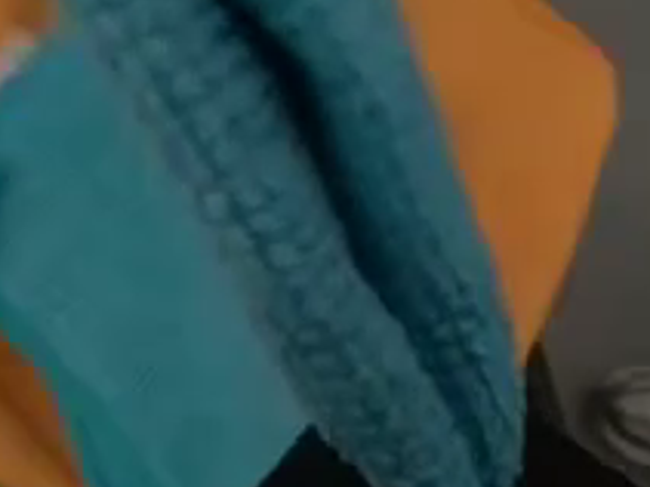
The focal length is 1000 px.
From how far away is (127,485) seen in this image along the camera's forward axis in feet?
0.648

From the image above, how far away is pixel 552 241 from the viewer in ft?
0.817

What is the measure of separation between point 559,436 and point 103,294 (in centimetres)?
12.9

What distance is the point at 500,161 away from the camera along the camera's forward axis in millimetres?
254

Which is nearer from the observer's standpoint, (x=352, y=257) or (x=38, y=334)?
(x=352, y=257)

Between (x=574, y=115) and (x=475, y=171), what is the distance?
3.3cm

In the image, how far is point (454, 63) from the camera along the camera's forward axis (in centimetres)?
26.1

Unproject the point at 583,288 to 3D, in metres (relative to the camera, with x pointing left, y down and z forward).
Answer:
(-0.311, 0.053, 1.194)

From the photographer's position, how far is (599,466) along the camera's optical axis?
0.078 metres

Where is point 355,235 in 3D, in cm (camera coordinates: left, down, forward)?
(-0.2, -0.1, 7.9)

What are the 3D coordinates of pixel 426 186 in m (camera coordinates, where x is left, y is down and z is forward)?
(-0.008, -0.005, 0.080)

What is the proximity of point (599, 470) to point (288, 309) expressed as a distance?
2.7 centimetres

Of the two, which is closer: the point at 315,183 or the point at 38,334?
the point at 315,183

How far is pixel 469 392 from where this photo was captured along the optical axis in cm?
7.9

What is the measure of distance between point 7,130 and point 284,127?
0.140 m

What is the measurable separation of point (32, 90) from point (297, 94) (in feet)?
0.452

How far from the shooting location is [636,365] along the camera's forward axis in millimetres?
1175

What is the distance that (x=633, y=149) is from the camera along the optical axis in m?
1.274

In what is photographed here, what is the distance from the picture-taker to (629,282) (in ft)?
3.973
